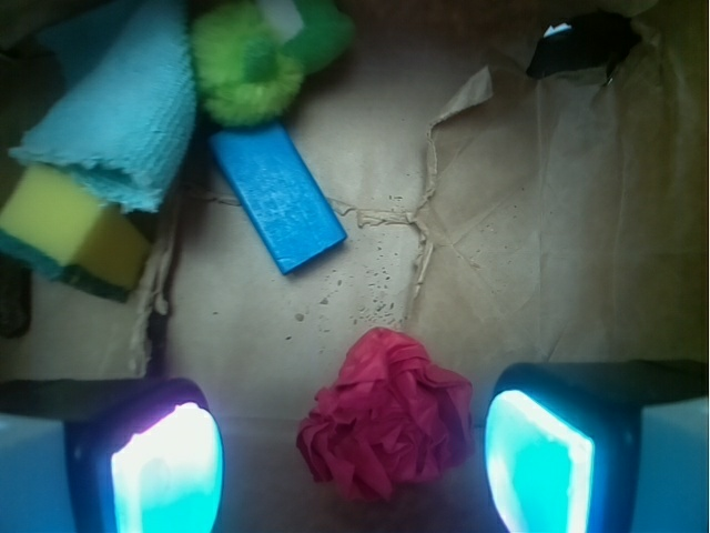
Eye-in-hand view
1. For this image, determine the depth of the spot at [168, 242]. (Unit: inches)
around 5.7 inches
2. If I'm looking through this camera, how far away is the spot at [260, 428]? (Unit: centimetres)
around 14.9 centimetres
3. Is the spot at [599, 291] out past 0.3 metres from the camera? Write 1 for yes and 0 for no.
0
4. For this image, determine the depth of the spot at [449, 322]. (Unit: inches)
around 6.1 inches
